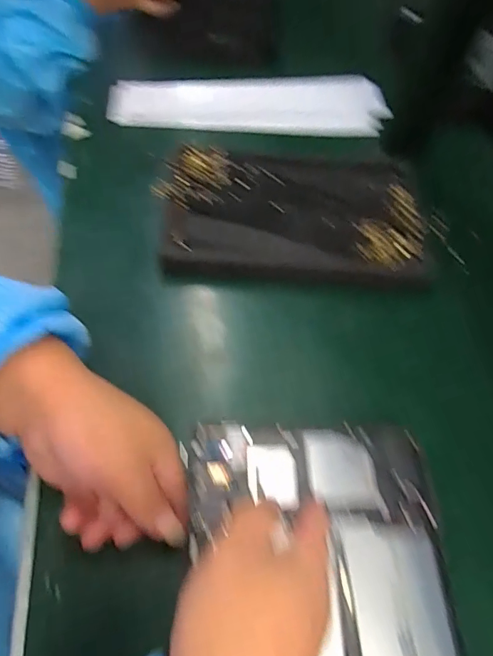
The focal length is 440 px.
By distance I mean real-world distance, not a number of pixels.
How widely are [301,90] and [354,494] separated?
47.9 cm

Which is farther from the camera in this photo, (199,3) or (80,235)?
(199,3)

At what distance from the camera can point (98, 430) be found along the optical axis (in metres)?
0.244

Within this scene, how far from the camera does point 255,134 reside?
0.510 meters

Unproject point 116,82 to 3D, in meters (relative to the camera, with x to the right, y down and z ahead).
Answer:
(-0.159, -0.302, 0.536)

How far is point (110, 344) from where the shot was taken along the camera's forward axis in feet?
1.245

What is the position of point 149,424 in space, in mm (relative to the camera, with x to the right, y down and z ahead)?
(-59, 59, 266)

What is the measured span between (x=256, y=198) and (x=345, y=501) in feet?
0.938

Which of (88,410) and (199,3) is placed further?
(199,3)

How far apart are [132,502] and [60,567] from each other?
0.070m

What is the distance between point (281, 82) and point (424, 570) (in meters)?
0.536

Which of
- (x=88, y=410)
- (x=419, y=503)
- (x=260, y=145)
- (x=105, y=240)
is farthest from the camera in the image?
(x=260, y=145)

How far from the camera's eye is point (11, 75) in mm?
555

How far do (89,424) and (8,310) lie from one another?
0.259ft

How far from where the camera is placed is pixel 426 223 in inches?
16.24

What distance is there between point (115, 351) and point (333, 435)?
0.201m

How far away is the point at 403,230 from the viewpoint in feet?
1.348

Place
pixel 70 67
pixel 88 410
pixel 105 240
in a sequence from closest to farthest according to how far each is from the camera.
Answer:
pixel 88 410 < pixel 105 240 < pixel 70 67

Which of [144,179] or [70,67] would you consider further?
[70,67]

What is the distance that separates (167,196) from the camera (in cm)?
41.0

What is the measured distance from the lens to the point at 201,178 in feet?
1.421

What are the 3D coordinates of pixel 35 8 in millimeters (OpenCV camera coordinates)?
(-249, -377, 517)

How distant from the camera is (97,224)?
1.328 ft
